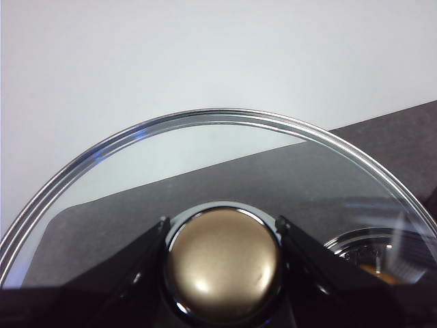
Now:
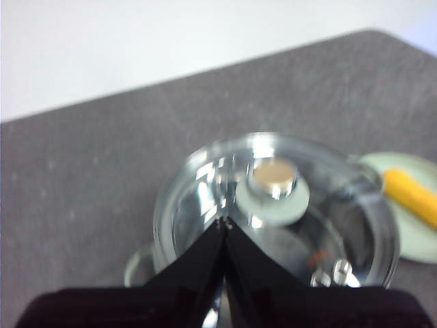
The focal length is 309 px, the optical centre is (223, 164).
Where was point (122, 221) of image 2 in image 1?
hidden
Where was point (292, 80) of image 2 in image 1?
[421, 148]
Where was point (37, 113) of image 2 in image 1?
[189, 173]
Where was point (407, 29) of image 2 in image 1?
out of view
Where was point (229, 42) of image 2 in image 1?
[353, 111]
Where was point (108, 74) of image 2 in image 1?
[245, 143]
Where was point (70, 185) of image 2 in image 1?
hidden
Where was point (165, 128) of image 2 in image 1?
[291, 193]
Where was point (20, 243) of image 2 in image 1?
hidden
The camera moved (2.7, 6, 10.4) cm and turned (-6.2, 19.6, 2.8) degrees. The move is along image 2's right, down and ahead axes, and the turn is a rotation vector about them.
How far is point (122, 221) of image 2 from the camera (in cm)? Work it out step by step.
Same point in image 1: hidden, so can't triangulate
Estimated depth ~ 48.9 cm
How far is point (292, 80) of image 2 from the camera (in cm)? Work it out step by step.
Same point in image 1: (421, 148)
Lens distortion: small
With the camera's turn undone = (421, 148) rotated by (6.2, -19.6, -2.8) degrees = (294, 112)
Disparity in y = 112 - 80 = 32 px
Pixels from centre = 112 - 164 = -52 px
Depth = (focal length * move down - pixels from centre * move ahead) / disparity = (309 * 6 - (-52) * 10.4) / 32 = (1854 - (-540.8)) / 32 = 2394.8 / 32 = 74.8 cm
